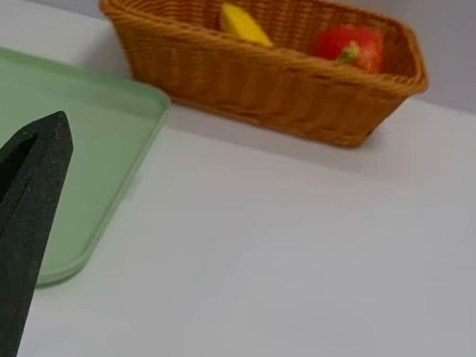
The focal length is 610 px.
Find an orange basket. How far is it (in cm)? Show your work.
Pixel: (275, 89)
Endpoints: (103, 13), (412, 94)
Apparent size = √((412 − 103)² + (94 − 13)²) = 319 px
Actual size ≈ 26.1 cm
Distance from the camera = focal length × actual size / apparent size = 610 × 26.1 / 319 = 49.9 cm
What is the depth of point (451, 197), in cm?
53.3
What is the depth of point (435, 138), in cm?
62.9
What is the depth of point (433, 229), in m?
0.487
